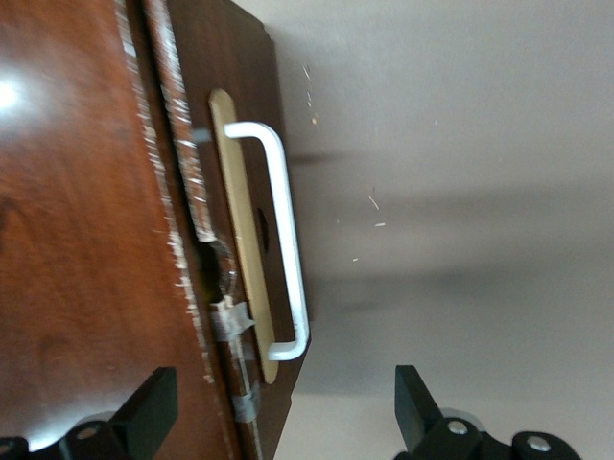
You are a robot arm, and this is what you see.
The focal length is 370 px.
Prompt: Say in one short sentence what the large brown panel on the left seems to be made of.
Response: It seems to be made of wood.

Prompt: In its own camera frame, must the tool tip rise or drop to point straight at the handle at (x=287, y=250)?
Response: up

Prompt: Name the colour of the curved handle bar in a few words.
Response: White

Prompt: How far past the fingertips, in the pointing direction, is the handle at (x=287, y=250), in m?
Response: approximately 0.078 m

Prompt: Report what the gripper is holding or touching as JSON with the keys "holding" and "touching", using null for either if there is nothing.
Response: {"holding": null, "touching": null}

